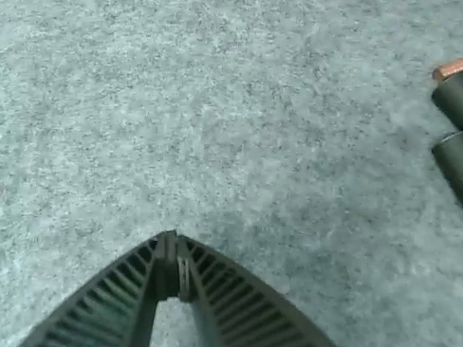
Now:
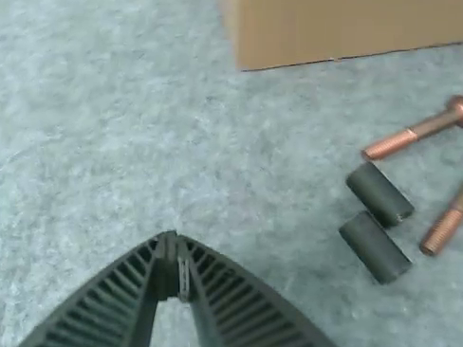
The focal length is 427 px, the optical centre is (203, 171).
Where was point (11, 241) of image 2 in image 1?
out of view
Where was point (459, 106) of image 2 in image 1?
out of view
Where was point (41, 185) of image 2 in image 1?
[33, 90]
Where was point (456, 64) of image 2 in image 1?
out of view
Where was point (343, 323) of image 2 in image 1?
[398, 280]
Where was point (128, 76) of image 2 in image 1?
out of view
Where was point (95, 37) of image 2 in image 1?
out of view
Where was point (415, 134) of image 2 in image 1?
out of view
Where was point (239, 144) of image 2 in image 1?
[278, 53]
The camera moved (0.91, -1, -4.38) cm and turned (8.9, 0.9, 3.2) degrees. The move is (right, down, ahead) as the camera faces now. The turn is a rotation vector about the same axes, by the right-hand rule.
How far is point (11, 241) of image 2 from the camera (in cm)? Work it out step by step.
Same point in image 1: out of view, so can't triangulate
Depth by eye ≈ 23.6 cm
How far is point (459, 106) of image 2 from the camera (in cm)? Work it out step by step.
Same point in image 1: out of view, so can't triangulate
Depth by eye ≈ 25.4 cm
